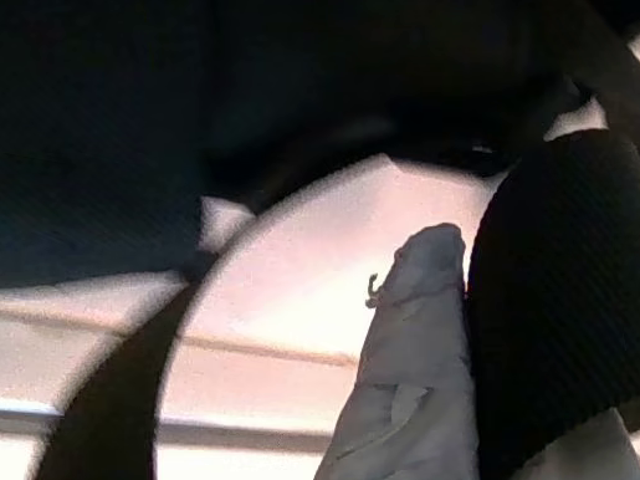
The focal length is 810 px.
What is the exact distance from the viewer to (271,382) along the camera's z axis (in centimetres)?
22.7

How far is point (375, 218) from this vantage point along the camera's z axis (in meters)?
0.223

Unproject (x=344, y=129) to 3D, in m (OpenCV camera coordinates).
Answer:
(0.006, -0.024, 0.176)

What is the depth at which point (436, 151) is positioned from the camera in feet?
0.603

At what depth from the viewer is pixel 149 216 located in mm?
161

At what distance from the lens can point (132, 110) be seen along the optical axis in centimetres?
15.6

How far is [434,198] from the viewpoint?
8.93 inches

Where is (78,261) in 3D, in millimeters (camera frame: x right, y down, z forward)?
(-46, 5, 160)

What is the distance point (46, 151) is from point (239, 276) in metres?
0.075

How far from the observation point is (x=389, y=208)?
0.224 metres

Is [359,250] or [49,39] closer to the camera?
[49,39]

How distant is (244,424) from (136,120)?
104 mm

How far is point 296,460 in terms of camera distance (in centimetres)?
23.8

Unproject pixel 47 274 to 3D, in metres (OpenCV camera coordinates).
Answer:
(-0.053, 0.007, 0.162)

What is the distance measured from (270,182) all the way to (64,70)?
46 millimetres

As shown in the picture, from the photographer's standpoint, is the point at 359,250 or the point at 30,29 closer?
the point at 30,29

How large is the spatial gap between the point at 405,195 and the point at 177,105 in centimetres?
8.4

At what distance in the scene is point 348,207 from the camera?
0.220 meters

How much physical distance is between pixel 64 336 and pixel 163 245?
5.1 centimetres
